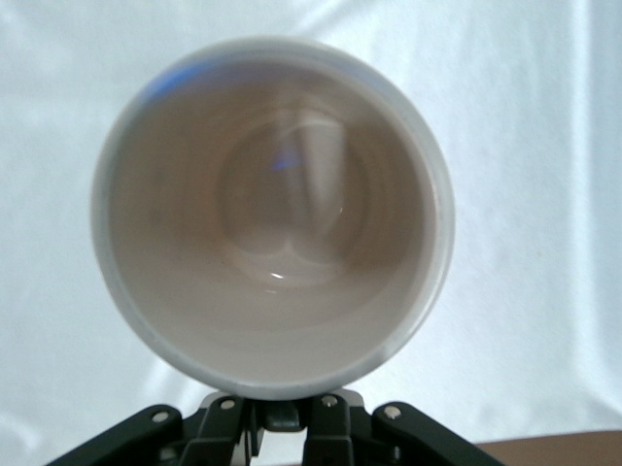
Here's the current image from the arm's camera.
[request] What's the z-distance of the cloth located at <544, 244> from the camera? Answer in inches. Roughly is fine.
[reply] approx. 11 inches
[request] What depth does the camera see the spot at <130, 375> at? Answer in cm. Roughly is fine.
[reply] approx. 29 centimetres
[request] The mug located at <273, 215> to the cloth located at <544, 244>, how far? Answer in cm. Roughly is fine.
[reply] approx. 23 centimetres
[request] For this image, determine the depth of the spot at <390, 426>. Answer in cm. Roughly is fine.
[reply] approx. 10 centimetres
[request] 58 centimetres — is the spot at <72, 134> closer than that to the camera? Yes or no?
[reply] yes
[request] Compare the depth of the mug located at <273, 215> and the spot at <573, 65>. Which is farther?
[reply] the spot at <573, 65>
